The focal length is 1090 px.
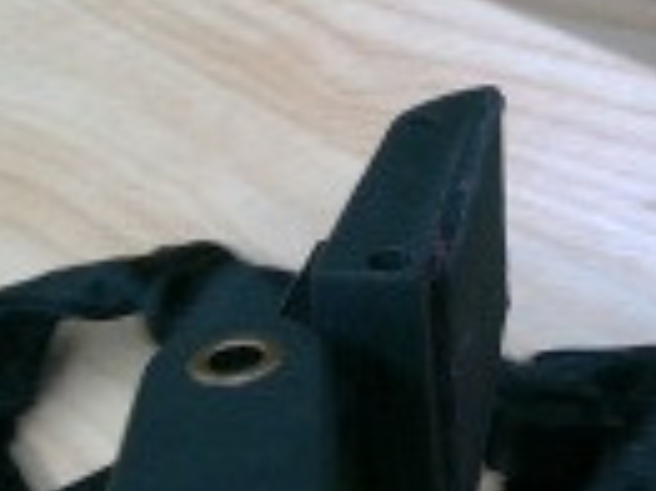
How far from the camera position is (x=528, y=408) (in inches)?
5.35

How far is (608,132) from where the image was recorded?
16.8cm

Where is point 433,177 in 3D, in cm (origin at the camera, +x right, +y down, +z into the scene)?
(0.8, -0.5, 8.6)

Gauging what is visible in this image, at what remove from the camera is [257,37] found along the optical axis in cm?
20.7

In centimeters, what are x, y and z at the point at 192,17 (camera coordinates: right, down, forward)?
(-2.5, -4.4, 21.7)

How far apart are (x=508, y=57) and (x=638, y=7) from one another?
0.024 m

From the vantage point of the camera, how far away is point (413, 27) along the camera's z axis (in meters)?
0.195

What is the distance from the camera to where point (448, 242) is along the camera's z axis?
3.09 inches

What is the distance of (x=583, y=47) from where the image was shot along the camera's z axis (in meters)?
0.179

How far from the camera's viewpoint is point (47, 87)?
21.9cm

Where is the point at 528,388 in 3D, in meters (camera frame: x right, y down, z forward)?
(0.025, 0.018, 0.138)

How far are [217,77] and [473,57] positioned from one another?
0.156 ft

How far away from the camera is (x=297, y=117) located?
193mm

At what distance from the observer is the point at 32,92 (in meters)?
0.220

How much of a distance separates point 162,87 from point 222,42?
0.013 m
